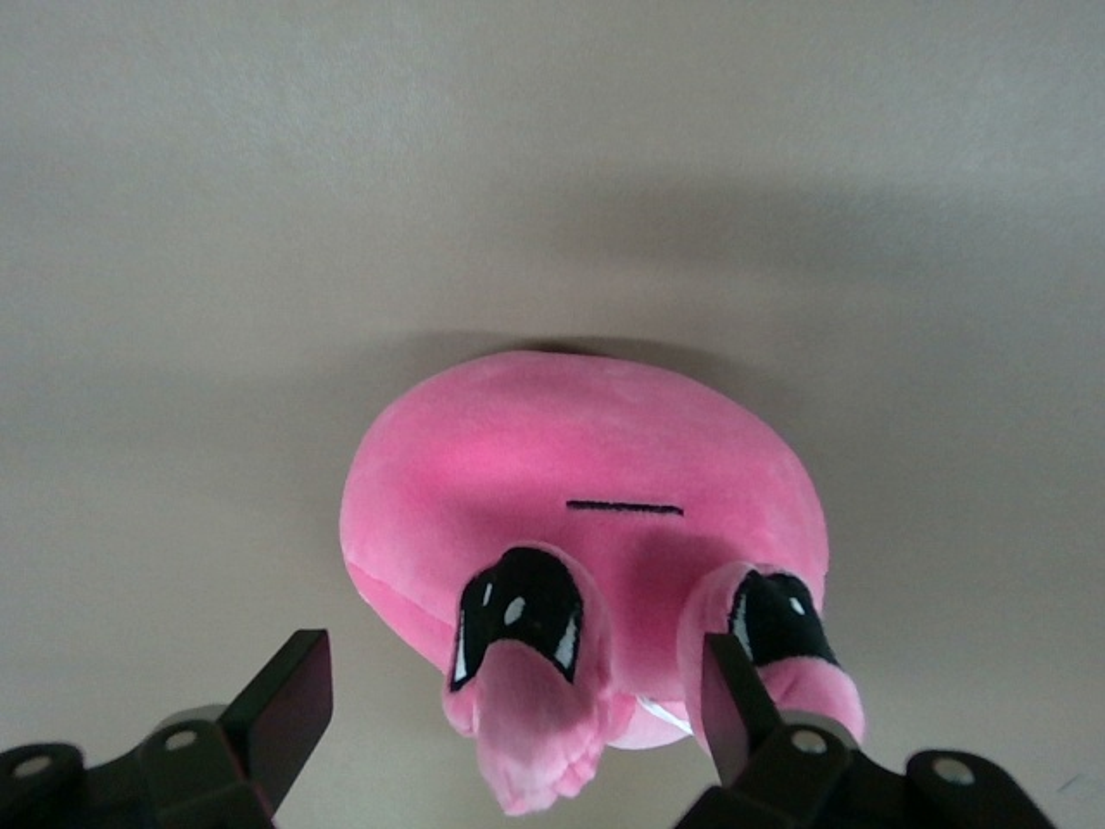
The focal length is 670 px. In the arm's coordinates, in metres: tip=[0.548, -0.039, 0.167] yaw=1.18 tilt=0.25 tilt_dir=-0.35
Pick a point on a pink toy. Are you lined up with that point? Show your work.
Pink toy: at (561, 517)
Spot straight below the gripper: (515, 675)
Error right in the picture ≈ 0.012 m
Error up in the picture ≈ 0.020 m
Picture right, in the arm's axes = (cos(yaw), sin(yaw)) = (cos(1.18), sin(1.18)) = (0.381, 0.925)
Picture up, in the arm's axes = (-sin(yaw), cos(yaw)) = (-0.925, 0.381)
Move = error right × picture right + error up × picture up = 0.012 × (0.381, 0.925) + 0.020 × (-0.925, 0.381) = (-0.014, 0.019) m
Target = tip + move = (0.548, -0.039) + (-0.014, 0.019) = (0.534, -0.020) m
Length of the move = √((-0.014)² + 0.019²) = 0.024 m
Lined up (within 0.02 m)? 0.024 ≥ 0.02, so no
